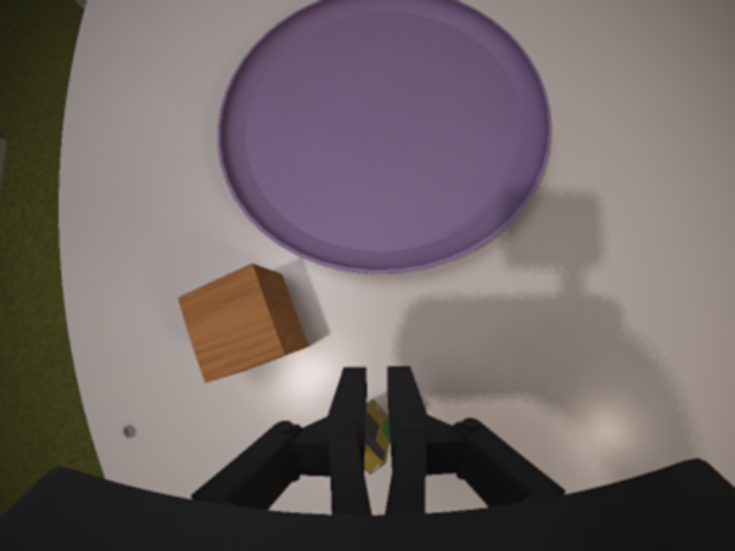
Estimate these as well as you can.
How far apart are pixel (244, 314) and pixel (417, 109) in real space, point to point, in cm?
17.6

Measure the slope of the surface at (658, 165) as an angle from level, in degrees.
0

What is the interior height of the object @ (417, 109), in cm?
1.6

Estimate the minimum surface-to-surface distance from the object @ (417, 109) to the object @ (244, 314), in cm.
1.5

